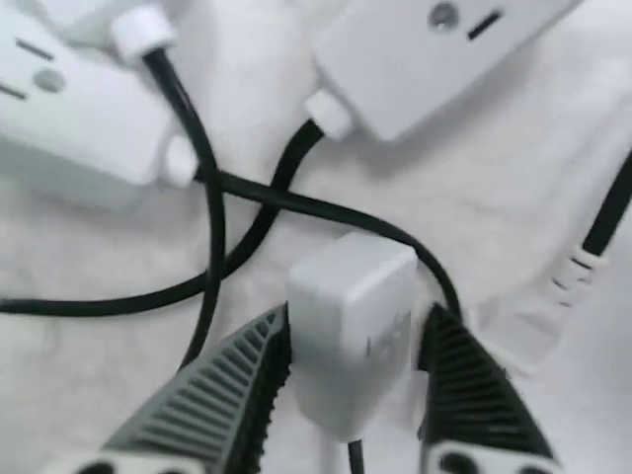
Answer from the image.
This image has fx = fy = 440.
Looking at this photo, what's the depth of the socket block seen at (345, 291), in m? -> 0.096 meters, roughly.
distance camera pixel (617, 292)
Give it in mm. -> Looks like 130 millimeters.
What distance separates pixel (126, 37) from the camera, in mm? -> It's about 89 millimeters away.
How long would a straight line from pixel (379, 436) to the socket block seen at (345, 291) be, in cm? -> Looks like 8.1 centimeters.
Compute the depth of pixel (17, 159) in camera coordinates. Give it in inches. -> I'd estimate 3.7 inches.
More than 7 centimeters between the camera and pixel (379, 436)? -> Yep
